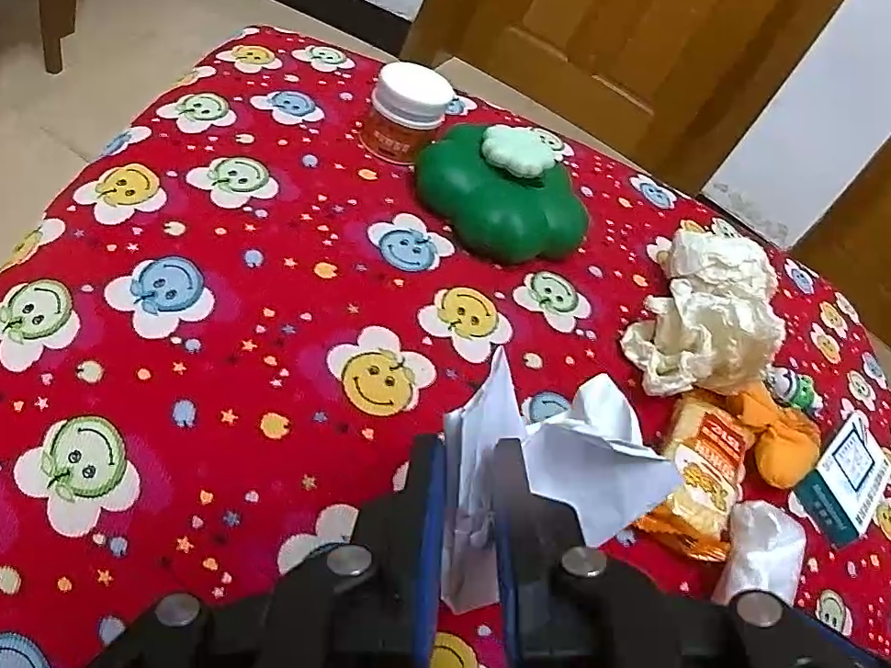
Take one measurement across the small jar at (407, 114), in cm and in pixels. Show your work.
True size ≈ 3.7 cm
Edges: (371, 97), (437, 128)
Apparent size = √((437 - 371)² + (128 - 97)²) = 73 px
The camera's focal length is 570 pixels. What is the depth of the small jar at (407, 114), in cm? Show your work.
Depth = focal length · true size / apparent size = 570 · 3.7 / 73 = 28.9 cm
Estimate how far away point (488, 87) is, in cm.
169.4
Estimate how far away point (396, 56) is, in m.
1.597
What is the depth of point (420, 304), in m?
0.233
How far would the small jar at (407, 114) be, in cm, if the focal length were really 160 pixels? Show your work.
Depth = focal length · true size / apparent size = 160 · 3.7 / 73 = 8.1 cm
